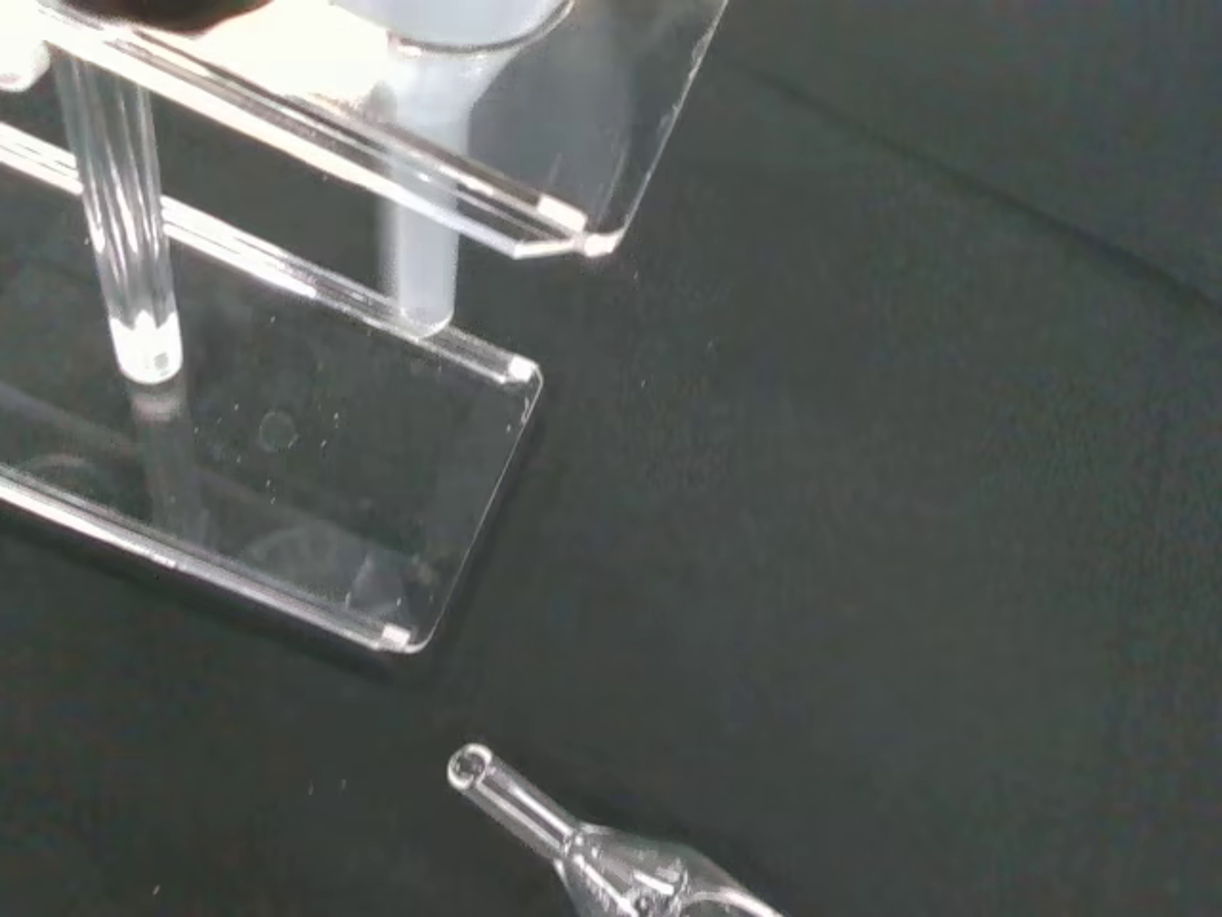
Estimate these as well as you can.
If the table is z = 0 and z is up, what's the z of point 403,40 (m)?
0.187
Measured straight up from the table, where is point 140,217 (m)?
0.079
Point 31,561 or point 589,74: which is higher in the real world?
point 589,74
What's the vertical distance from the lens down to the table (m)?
0.314
